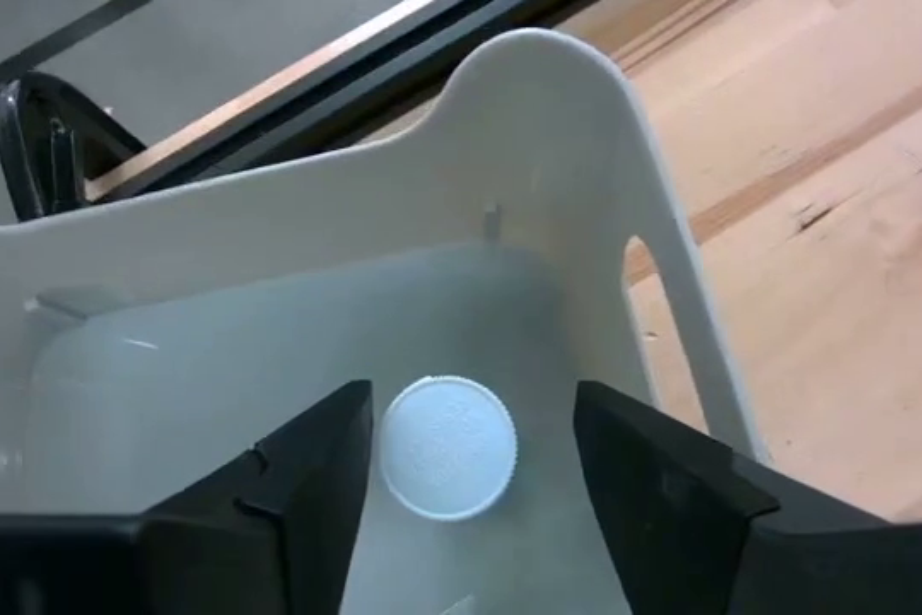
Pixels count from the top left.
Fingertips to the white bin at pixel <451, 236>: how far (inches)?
3.0 in
